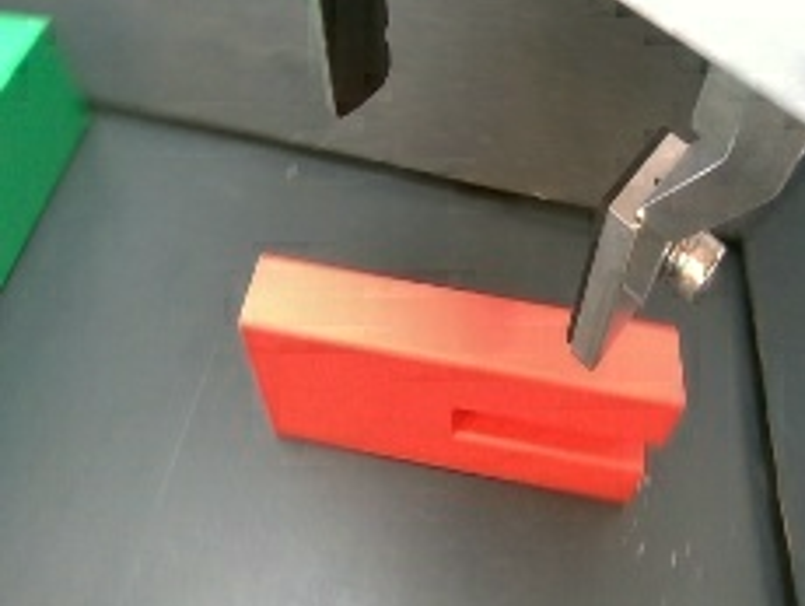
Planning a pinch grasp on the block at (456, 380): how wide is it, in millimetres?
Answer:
62 mm
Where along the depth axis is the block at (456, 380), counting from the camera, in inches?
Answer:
7.4 in
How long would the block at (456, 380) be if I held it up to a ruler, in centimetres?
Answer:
14.8 cm
